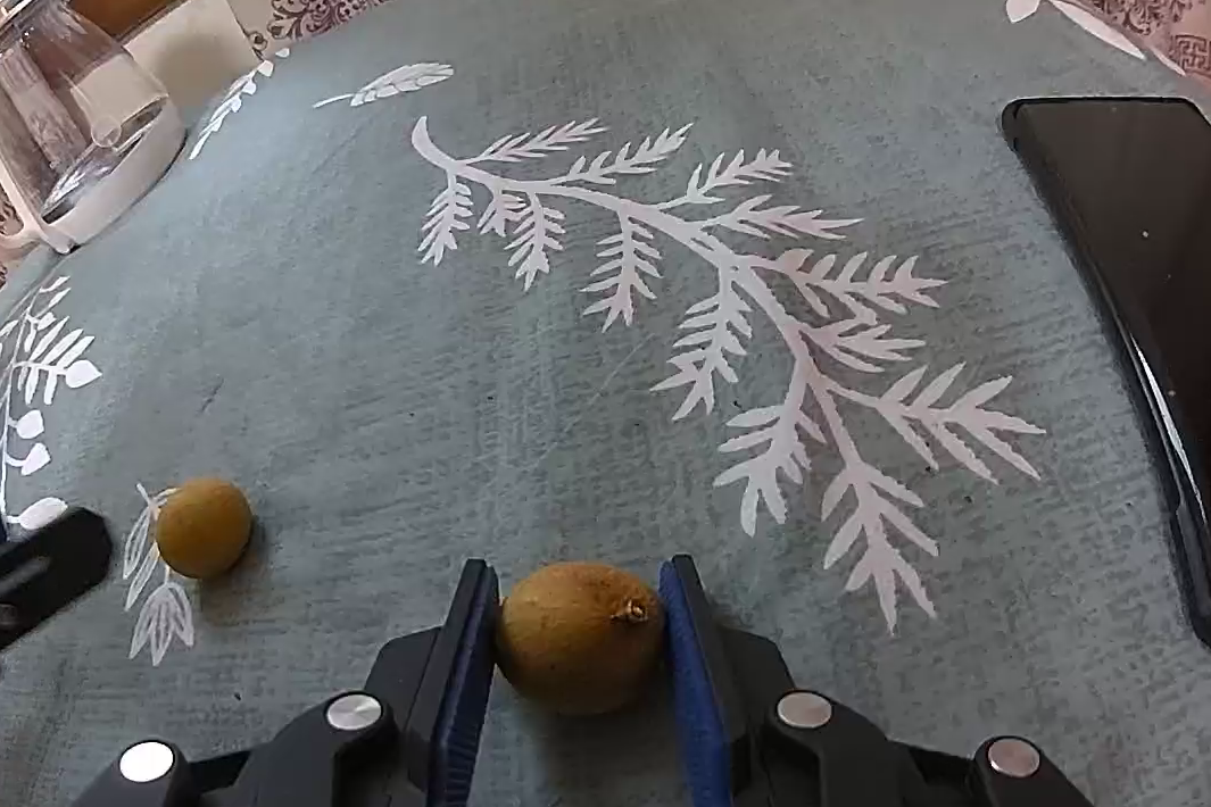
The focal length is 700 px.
Q1. Judging by the image, how wide do you think the brown kiwi-like fruit at (581, 633) is?
A1. 2.6 cm

Q2. Where along the depth axis is the brown kiwi-like fruit at (581, 633), counting from the camera?
A2. 10.4 cm

Q3. At what distance from the camera does the black phone appear?
A3. 13.0 cm

